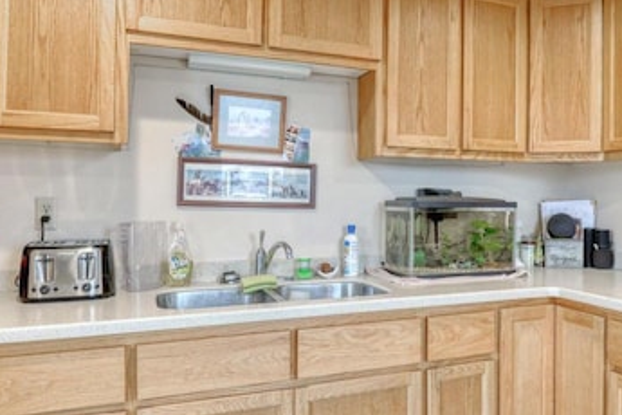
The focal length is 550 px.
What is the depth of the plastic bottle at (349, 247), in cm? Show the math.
Endpoints: (347, 223), (351, 277)
Actual size ≈ 23.6 cm
Apparent size = √((351 - 347)² + (277 - 223)²) = 54 px
Distance = focal length · actual size / apparent size = 550 · 23.6 / 54 = 240.4 cm
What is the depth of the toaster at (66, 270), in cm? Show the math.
Endpoints: (19, 272), (114, 268)
Actual size ≈ 30.9 cm
Apparent size = √((114 - 19)² + (272 - 268)²) = 95 px
Distance = focal length · actual size / apparent size = 550 · 30.9 / 95 = 178.9 cm
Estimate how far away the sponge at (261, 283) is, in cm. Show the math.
Endpoints: (239, 286), (277, 280)
Actual size ≈ 14.1 cm
Apparent size = √((277 - 239)² + (286 - 280)²) = 38 px
Distance = focal length · actual size / apparent size = 550 · 14.1 / 38 = 204.1 cm
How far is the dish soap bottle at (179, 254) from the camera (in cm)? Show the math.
Endpoints: (180, 224), (179, 286)
Actual size ≈ 24.1 cm
Apparent size = √((180 - 179)² + (286 - 224)²) = 62 px
Distance = focal length · actual size / apparent size = 550 · 24.1 / 62 = 213.8 cm
